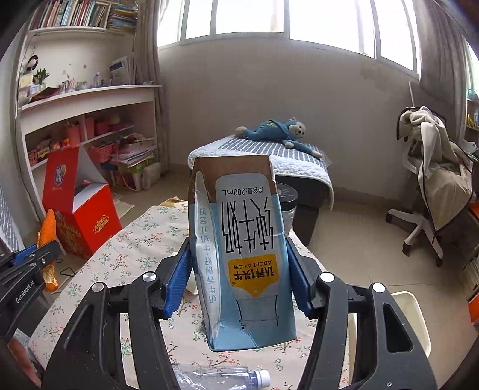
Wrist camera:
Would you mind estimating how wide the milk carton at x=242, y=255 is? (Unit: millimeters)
Maybe 52 mm.
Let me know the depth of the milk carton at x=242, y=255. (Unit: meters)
That's 0.096 m.
